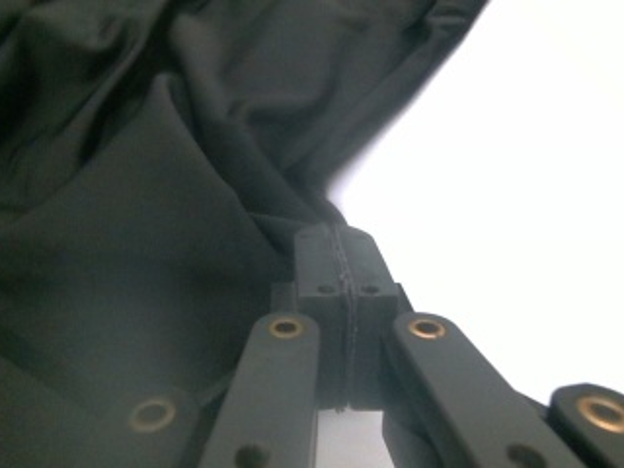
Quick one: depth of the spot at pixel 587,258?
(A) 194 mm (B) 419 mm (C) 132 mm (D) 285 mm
(C)
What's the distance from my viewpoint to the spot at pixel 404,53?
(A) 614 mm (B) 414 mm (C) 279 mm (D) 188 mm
(D)
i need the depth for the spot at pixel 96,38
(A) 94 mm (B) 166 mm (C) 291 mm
(B)
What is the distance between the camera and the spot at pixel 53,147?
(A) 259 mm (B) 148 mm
(B)
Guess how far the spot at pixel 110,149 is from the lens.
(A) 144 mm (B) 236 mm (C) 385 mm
(A)
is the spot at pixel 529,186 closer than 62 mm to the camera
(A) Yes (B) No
(B)
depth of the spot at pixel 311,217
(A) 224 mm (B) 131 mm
(B)
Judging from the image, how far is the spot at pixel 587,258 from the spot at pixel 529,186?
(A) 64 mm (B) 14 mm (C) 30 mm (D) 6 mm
(C)
